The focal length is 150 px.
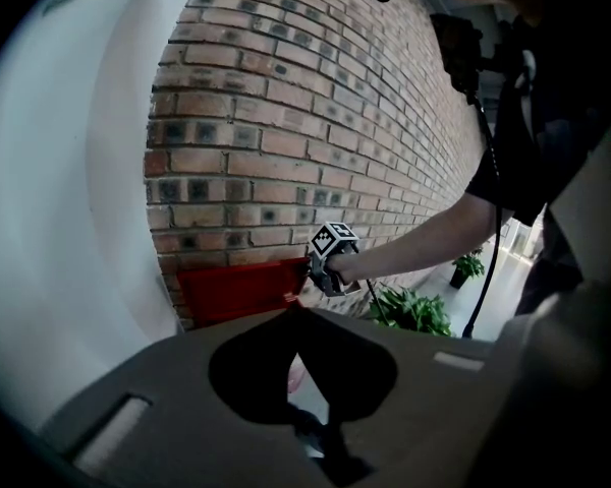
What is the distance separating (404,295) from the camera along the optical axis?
0.726 meters

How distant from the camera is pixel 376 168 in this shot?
1.626 ft

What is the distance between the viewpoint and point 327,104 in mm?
314

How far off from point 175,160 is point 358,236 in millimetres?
629

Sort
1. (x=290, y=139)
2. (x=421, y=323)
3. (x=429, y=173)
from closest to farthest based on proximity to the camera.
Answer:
(x=290, y=139) < (x=421, y=323) < (x=429, y=173)

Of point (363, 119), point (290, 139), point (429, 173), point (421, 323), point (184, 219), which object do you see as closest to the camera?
point (184, 219)

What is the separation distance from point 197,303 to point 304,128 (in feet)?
1.872

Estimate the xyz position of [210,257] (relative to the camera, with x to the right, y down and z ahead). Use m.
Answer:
(-0.242, 0.037, 0.352)

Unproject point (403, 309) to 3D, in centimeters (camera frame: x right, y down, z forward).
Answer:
(46.3, 31.3, 63.6)

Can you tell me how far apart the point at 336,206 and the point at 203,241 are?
1.301 ft

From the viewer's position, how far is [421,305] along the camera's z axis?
26.40 inches

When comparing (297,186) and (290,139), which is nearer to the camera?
(290,139)

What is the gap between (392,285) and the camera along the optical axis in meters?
1.116

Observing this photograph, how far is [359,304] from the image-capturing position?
939 millimetres

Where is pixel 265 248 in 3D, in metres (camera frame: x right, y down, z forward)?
(-0.113, 0.013, 0.423)

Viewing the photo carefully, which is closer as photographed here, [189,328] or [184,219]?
[184,219]

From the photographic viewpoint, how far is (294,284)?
0.537 metres

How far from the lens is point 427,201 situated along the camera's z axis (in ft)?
2.767

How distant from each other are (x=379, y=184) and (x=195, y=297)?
73.3 cm

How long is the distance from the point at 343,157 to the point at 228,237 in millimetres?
395

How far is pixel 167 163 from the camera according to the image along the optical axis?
0.712ft

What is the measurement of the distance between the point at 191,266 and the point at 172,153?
0.890 feet

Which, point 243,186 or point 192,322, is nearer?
point 243,186
